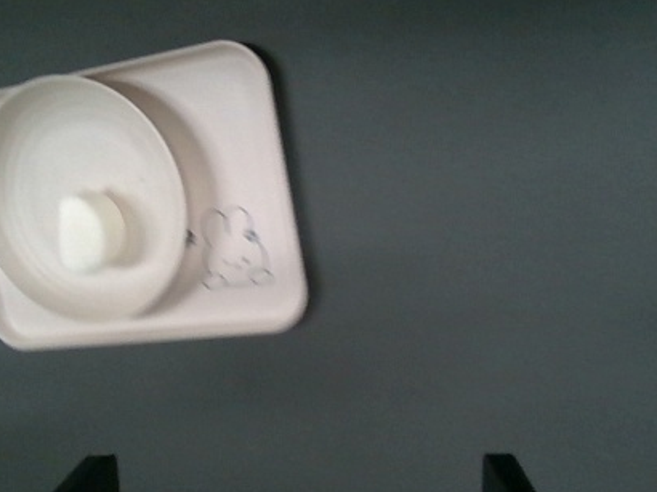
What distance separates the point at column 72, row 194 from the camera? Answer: roughly 493 mm
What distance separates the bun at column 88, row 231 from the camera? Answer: roughly 465 mm
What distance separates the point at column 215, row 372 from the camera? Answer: roughly 512 mm
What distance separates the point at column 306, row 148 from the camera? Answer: roughly 453 mm
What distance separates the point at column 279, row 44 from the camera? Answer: roughly 442 mm
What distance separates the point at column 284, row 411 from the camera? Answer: roughly 503 mm
